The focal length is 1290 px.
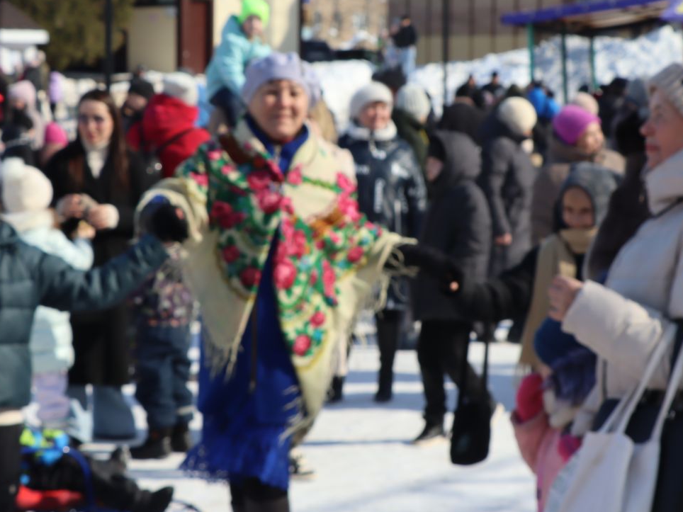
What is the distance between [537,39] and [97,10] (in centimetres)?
1273

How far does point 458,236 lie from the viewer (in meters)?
7.01

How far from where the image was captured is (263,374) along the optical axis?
14.2ft

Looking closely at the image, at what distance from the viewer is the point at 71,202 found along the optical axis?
633 centimetres

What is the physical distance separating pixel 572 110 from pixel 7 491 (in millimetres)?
3824

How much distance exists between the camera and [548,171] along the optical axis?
276 inches

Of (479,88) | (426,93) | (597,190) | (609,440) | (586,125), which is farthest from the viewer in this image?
(479,88)

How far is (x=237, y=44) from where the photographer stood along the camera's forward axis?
8566mm

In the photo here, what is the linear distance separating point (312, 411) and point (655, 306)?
66.9 inches

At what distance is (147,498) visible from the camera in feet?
16.4

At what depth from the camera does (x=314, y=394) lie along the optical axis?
439cm

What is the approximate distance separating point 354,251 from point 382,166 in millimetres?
3135

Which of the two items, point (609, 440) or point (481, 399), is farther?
point (481, 399)

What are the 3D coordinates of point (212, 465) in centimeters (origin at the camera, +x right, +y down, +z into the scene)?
(-43, 71, 438)

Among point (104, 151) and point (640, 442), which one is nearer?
point (640, 442)

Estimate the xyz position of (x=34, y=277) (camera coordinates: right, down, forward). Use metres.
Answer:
(-0.95, 0.07, 4.06)

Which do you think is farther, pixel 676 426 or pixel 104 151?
pixel 104 151

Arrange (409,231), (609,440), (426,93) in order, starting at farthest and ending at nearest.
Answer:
1. (426,93)
2. (409,231)
3. (609,440)

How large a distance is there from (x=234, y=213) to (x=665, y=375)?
6.10 ft

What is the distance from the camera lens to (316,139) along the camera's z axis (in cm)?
453

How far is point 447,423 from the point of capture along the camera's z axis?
7.41 metres

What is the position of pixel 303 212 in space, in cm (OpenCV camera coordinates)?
(-13, -15, 439)

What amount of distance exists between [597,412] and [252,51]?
6.03 meters
